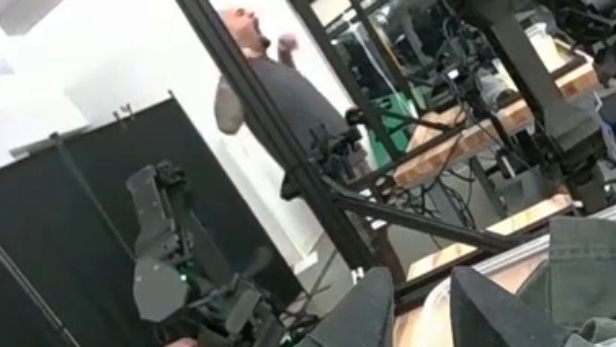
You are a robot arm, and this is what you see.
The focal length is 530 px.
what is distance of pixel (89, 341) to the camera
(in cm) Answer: I'd estimate 268.6 cm.
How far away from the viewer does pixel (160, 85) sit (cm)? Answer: Roughly 389.4 cm from the viewpoint.
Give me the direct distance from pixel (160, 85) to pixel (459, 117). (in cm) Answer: Close to 248.7 cm.
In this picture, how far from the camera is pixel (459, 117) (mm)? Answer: It's about 2007 mm away.
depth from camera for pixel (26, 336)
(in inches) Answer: The camera is 98.9 in from pixel (26, 336).
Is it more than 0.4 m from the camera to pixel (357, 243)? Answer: yes
